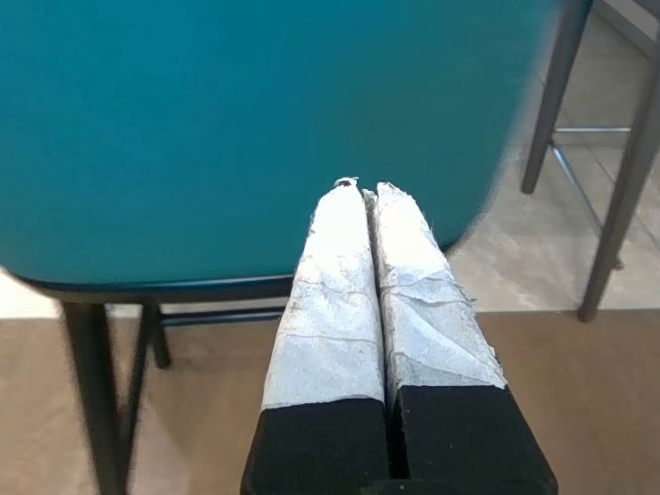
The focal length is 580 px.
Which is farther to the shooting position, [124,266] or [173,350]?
[173,350]

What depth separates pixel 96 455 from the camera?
58.8cm

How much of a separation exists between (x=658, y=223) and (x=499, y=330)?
553mm

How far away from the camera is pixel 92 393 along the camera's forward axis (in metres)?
0.539

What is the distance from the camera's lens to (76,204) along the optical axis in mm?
320

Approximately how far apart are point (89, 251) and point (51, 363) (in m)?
0.832

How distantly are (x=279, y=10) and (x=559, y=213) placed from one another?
1.291 m

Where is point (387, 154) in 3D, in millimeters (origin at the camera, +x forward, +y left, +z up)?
(325, -32, 52)

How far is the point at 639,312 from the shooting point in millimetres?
1156

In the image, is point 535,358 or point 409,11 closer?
point 409,11

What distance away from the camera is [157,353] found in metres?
1.033

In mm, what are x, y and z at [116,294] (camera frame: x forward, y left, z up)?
(388, 145, -32)

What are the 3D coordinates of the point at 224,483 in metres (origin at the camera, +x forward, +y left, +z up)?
(0.900, 0.165, -0.366)

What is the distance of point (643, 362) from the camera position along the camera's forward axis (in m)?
1.066

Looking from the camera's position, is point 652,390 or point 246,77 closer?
point 246,77

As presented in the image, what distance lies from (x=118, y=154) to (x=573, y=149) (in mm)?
1569

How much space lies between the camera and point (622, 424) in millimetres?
970

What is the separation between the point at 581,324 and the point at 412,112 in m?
0.968

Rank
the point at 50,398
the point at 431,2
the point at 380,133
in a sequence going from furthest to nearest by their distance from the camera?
the point at 50,398 → the point at 380,133 → the point at 431,2

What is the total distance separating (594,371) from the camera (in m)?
1.054

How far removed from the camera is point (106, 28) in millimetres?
245

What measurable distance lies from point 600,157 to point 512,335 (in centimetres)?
74.9

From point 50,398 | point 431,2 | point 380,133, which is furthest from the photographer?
point 50,398
